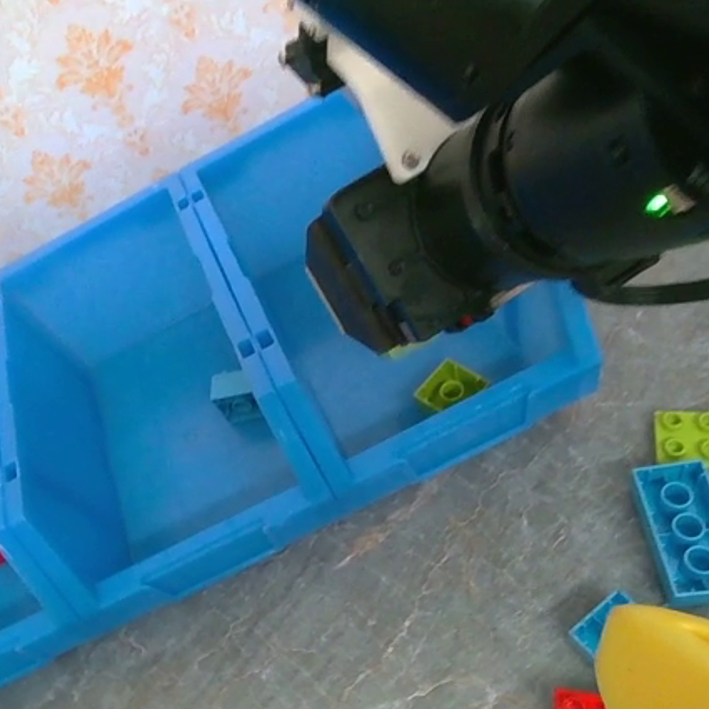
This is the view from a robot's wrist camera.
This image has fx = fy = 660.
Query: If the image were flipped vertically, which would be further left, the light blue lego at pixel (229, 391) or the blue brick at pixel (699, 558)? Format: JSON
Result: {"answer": "the light blue lego"}
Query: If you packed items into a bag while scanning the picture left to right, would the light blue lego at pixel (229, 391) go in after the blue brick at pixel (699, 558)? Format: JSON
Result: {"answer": "no"}
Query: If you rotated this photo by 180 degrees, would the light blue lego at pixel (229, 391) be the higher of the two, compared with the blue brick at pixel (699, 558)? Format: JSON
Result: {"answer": "no"}
